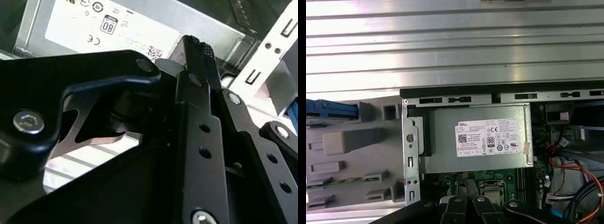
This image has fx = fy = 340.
Seen from the camera, the spot at (3,121) lies at a depth of 7.3 centimetres.
The distance between the lens and the spot at (256,16) is 24.8 centimetres.
The camera sees the spot at (137,219) at a depth of 7.0 centimetres.
Seen from the camera, of the spot at (229,7) and the spot at (197,83) the further one is the spot at (229,7).
Looking through the camera, the spot at (193,102) is about 10.6 centimetres away.
The range from the camera to the spot at (144,117) is 11.4 centimetres.
